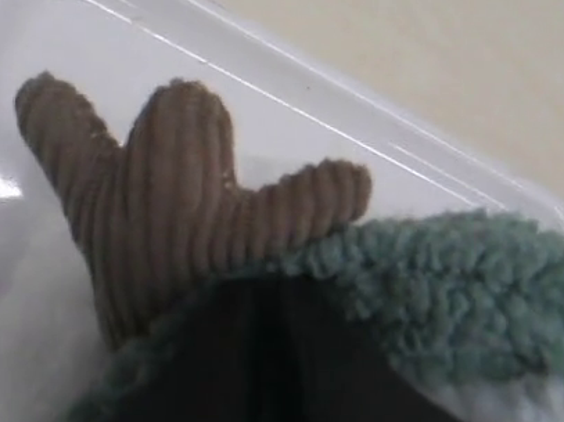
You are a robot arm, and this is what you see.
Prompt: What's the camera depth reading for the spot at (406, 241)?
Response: The z-distance from the camera to the spot at (406, 241) is 11.2 cm.

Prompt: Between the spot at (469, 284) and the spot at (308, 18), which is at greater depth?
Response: For the spot at (469, 284) versus the spot at (308, 18), the deeper object is the spot at (308, 18).

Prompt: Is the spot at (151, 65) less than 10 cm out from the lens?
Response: No

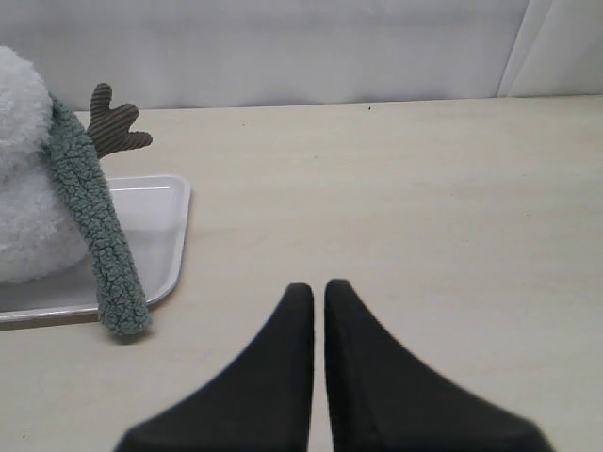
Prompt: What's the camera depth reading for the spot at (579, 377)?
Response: The z-distance from the camera to the spot at (579, 377) is 31.2 cm.

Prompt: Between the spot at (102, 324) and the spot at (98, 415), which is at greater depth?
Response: For the spot at (102, 324) versus the spot at (98, 415), the deeper object is the spot at (102, 324).

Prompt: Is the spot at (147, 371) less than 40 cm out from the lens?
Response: Yes

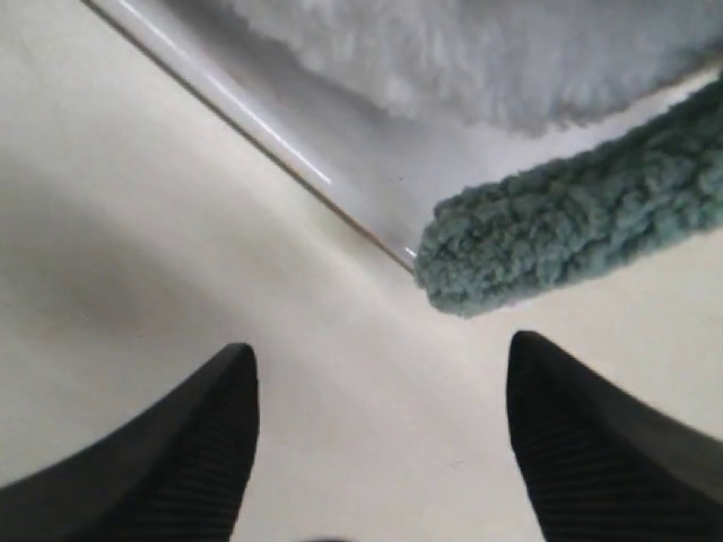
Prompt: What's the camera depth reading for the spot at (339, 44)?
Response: The z-distance from the camera to the spot at (339, 44) is 9.8 cm.

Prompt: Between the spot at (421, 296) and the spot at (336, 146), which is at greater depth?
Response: For the spot at (421, 296) versus the spot at (336, 146), the deeper object is the spot at (421, 296).

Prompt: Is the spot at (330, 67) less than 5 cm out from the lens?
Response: No

